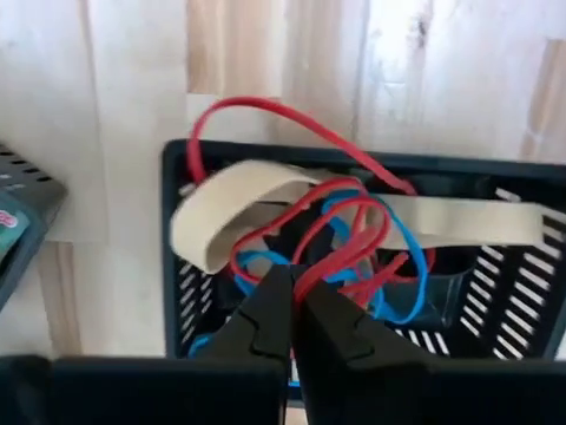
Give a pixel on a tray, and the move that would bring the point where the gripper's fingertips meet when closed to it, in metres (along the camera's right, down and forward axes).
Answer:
(448, 170), offset (0.054, -0.033, 0.024)

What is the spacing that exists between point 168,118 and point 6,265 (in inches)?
4.19

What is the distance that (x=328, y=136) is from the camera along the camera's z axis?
0.131 meters

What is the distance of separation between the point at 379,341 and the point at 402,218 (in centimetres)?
10.9

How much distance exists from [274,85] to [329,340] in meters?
0.135

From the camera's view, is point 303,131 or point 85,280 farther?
point 85,280

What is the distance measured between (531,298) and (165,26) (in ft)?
0.635

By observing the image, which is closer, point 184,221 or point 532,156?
point 184,221

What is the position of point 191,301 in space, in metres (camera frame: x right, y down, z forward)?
(-0.041, 0.040, 0.169)

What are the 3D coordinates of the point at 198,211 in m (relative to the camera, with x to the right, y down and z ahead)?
(-0.027, 0.000, 0.122)

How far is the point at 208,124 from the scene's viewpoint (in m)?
0.180

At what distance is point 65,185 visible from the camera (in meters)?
0.188

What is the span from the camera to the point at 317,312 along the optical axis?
0.076 metres

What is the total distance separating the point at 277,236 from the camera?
0.183m

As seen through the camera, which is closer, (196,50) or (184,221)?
(184,221)

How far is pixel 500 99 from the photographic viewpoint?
0.586ft

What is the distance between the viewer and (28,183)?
6.24 inches

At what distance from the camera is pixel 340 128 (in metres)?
0.181
